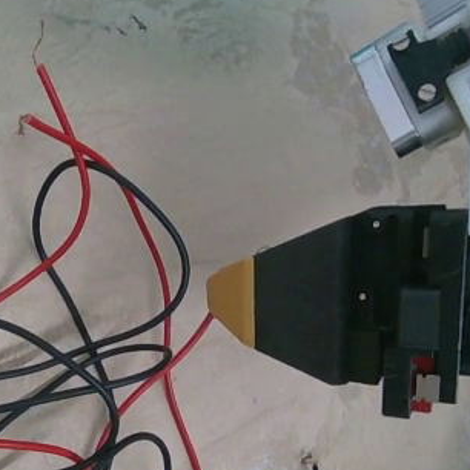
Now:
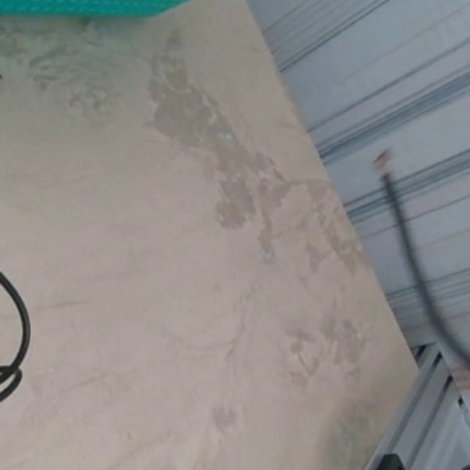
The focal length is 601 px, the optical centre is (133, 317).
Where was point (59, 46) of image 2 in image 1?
out of view
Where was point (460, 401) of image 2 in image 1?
out of view
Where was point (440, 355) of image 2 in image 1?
out of view
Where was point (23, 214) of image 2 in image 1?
[163, 169]
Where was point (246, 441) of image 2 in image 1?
[370, 417]
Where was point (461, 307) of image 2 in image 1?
out of view
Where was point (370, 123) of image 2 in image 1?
out of view
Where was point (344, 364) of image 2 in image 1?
out of view
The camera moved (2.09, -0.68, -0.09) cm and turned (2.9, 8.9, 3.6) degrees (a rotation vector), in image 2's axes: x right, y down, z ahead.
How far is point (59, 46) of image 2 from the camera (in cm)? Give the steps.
Match in image 1: out of view, so can't triangulate
Depth ≈ 38.7 cm
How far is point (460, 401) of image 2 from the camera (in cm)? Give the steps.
Match in image 1: out of view, so can't triangulate
Depth ≈ 68.9 cm
